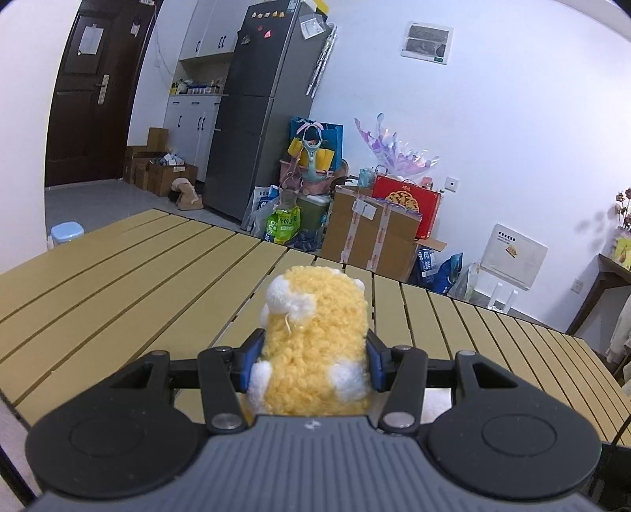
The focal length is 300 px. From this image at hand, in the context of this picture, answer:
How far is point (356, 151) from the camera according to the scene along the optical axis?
2090mm

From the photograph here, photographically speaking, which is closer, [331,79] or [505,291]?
[505,291]

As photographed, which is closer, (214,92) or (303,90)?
(303,90)

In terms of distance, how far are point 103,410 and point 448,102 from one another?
2257 mm

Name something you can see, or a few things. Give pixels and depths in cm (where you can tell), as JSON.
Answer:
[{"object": "grey fridge", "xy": [260, 110], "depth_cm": 184.9}, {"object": "dark door", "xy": [83, 99]}, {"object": "slatted wooden table", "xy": [118, 276], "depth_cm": 35.5}, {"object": "small blue stool", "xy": [65, 232], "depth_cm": 69.6}, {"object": "fluffy yellow plush toy", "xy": [314, 343], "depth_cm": 11.4}]

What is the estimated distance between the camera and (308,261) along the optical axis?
577 millimetres

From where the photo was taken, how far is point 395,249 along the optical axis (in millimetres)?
1539

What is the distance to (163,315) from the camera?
1.035ft

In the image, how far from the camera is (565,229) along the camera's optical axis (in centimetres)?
146.9

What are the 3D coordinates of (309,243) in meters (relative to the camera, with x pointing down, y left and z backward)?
(-0.136, 0.030, -2.067)

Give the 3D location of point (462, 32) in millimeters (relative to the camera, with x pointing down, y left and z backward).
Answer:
(-1707, -1092, -1463)

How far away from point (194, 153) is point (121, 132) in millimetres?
939

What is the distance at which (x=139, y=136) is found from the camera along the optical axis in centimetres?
262.6

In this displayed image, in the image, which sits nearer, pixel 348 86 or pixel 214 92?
pixel 348 86

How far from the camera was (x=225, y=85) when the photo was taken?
194.3 centimetres

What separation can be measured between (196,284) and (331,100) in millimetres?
2210

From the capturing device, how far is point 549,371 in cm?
37.6

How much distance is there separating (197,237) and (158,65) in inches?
124.18
